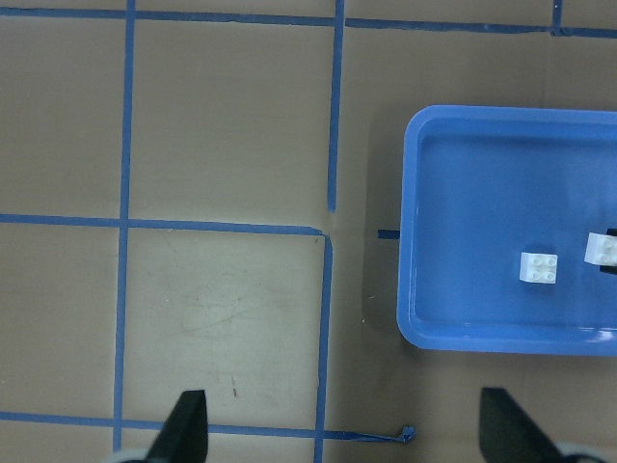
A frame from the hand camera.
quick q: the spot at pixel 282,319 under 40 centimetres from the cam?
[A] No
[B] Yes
A
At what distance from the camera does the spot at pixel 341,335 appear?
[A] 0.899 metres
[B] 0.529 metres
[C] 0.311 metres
B
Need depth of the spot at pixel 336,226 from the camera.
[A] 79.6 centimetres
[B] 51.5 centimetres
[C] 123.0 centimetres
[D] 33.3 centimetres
B
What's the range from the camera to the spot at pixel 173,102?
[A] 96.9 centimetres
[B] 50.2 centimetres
B
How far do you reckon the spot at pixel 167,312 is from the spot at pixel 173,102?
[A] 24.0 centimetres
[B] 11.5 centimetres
A
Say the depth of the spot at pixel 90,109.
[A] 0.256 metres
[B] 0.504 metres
B
